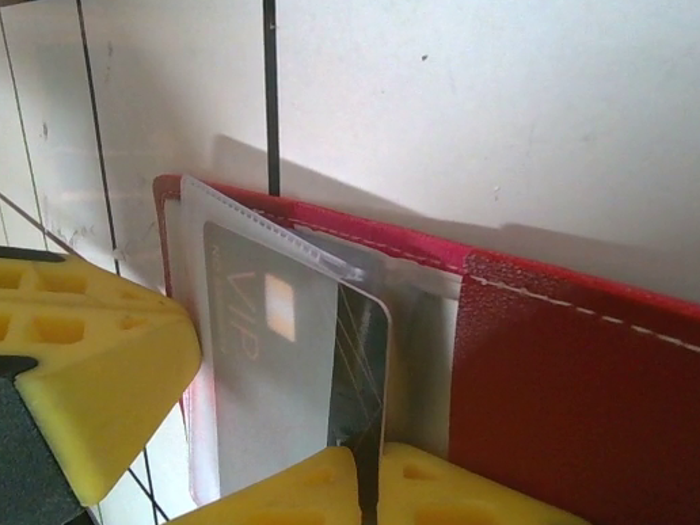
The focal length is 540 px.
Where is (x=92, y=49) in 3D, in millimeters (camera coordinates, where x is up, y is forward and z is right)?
(64, 163, -78)

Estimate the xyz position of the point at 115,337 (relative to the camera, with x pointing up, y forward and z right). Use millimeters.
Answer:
(-15, 108, -47)

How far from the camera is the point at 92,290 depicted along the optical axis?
0.12 meters

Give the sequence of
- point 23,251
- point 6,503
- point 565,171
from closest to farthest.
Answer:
1. point 565,171
2. point 6,503
3. point 23,251

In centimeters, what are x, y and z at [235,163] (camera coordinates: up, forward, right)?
(2.1, 11.7, -2.5)

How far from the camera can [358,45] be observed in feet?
0.27

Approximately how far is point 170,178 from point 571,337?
110 mm

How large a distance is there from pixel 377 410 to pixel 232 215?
48 mm

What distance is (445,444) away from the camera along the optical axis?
8.2 centimetres

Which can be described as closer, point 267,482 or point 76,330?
point 267,482

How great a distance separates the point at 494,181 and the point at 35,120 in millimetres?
225

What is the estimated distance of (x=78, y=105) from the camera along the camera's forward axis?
0.18 meters

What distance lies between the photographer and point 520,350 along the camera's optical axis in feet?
0.23

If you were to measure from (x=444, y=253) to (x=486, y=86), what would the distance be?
0.075 ft

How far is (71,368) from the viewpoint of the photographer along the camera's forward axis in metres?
0.10

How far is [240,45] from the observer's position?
10.6 cm

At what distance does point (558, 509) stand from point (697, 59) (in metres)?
0.05

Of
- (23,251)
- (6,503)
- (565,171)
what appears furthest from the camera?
(23,251)

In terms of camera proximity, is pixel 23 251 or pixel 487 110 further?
pixel 23 251

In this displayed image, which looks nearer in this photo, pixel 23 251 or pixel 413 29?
pixel 413 29

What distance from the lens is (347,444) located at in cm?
9.0

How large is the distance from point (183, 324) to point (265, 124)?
0.05 meters

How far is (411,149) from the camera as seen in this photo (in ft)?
0.26
